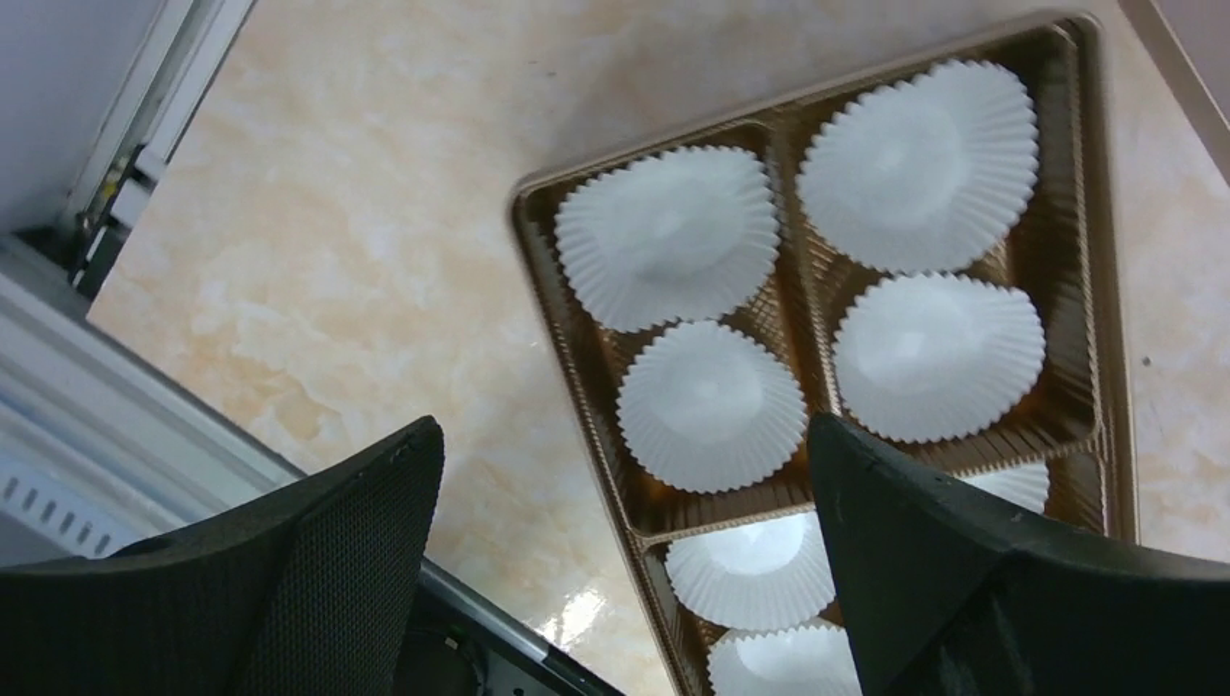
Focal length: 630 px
<question>If the gripper fingers can only open to 3 cm, is the paper cup near <711, 398> too wide to fit between them?
(A) Yes
(B) No</question>
<answer>A</answer>
<question>To put the brown box near <1065, 428> where the paper cup near <711, 398> is, should it go right or left in the photo?
(A) left
(B) right</question>
<answer>A</answer>
